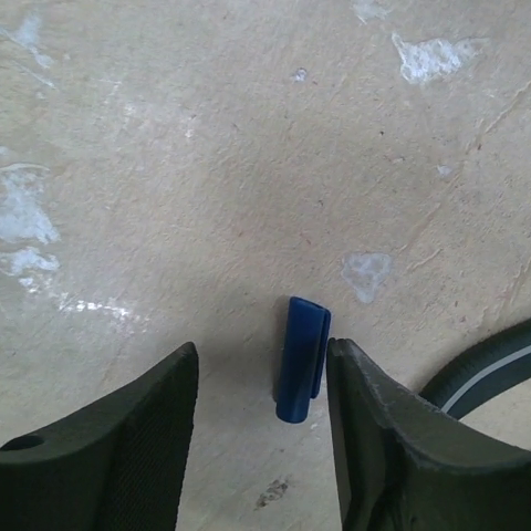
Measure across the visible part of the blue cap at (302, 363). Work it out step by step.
True span ≈ 4.1 cm
Opposite edges: (295, 423), (310, 302)
Apparent span = sqrt((310 - 295)^2 + (423 - 302)^2) = 122 px
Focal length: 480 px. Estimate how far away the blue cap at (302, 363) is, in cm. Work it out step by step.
Distance from the camera = focal length * true span / apparent span = 480 * 4.1 / 122 = 16.1 cm
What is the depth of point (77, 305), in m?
0.150
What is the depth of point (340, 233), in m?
0.154
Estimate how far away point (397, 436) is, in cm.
7.6
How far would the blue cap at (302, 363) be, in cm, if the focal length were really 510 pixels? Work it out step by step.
Distance from the camera = focal length * true span / apparent span = 510 * 4.1 / 122 = 17.1 cm
